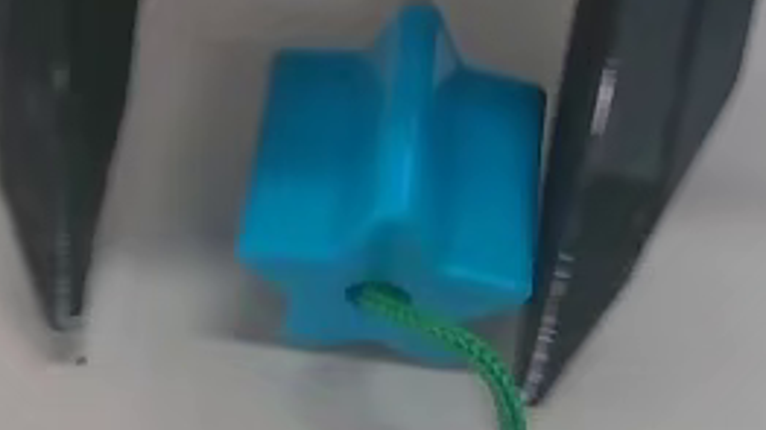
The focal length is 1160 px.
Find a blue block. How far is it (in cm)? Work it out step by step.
Pixel: (396, 176)
Edge pixels: (376, 340), (412, 8)
Apparent span = sqrt((412 - 376)^2 + (340 - 8)^2) = 334 px
Actual span ≈ 3.7 cm
Depth = focal length * actual span / apparent span = 1160 * 3.7 / 334 = 12.9 cm
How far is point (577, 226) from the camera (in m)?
0.118
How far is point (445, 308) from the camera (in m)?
0.126
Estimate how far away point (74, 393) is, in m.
0.134
